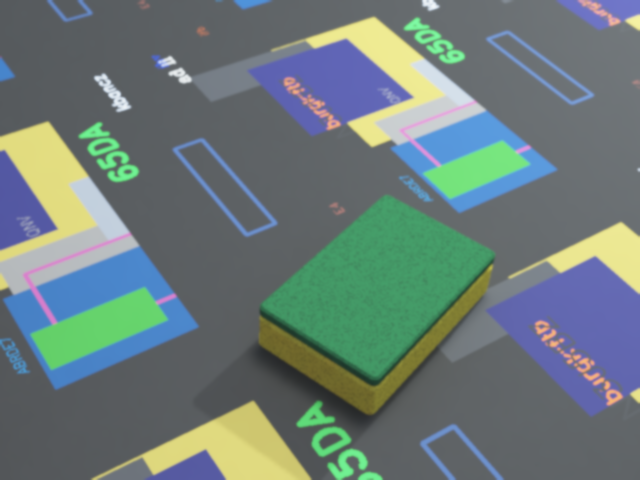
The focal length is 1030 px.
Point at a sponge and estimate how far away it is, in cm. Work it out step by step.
Pixel: (375, 302)
Endpoints: (323, 249), (432, 349)
Size in the image = √((432 - 323)² + (349 - 249)²) = 148 px
Real size ≈ 6.4 cm
Distance from the camera = focal length · real size / size in the image = 1030 · 6.4 / 148 = 44.5 cm
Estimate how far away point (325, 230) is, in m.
0.498
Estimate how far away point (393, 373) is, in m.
0.415
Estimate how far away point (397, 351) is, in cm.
41.3
